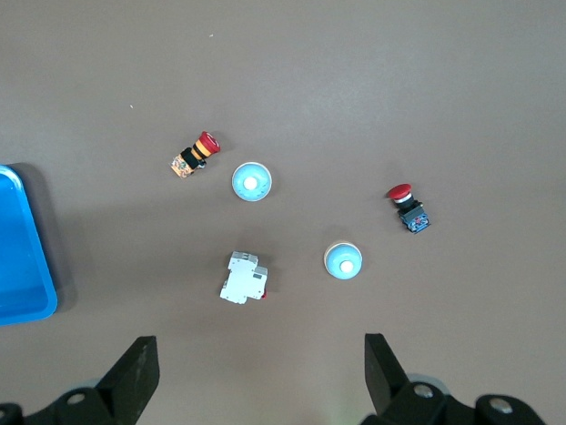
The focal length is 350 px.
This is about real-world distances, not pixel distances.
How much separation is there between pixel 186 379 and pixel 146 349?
593 mm

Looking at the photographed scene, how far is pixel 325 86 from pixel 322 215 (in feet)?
0.682

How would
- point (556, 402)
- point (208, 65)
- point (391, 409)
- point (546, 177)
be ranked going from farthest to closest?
1. point (556, 402)
2. point (546, 177)
3. point (208, 65)
4. point (391, 409)

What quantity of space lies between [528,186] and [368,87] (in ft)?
1.052

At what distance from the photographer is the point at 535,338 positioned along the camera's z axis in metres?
0.645

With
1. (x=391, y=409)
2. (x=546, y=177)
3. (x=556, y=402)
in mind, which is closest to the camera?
(x=391, y=409)

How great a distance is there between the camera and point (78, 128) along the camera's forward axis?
22.09 inches

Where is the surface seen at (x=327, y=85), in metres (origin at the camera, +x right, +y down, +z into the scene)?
(0.069, -0.201, 0.553)

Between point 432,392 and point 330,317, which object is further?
point 330,317

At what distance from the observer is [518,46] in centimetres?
54.4

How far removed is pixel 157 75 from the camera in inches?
21.53

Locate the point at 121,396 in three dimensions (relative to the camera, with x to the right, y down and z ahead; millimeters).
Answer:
(-54, 61, 116)

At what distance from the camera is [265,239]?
23.72 inches

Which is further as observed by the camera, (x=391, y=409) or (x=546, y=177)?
(x=546, y=177)

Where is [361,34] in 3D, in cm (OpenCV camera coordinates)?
(12.1, -27.5, 53.9)

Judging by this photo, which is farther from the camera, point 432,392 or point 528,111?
point 528,111

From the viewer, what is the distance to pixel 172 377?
0.653m

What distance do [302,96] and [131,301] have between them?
1.503 ft

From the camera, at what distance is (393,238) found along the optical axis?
0.605 m

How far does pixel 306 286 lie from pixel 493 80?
17.88 inches

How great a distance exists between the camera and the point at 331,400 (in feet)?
2.191

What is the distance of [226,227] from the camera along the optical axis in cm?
59.7

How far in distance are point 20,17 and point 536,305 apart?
0.977 metres
